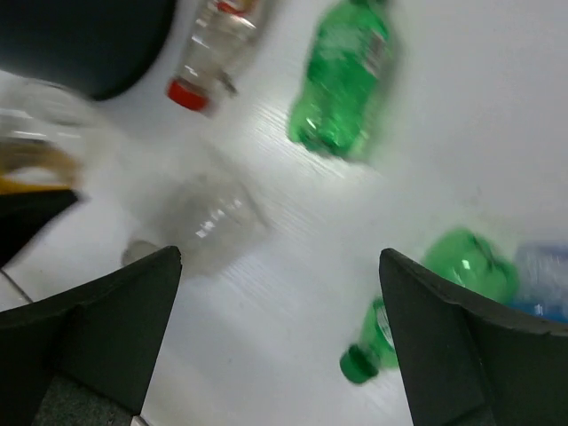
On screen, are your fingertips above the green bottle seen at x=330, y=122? No
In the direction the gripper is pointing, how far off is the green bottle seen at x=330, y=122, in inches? Approximately 5.8 in
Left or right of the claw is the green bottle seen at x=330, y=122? Right
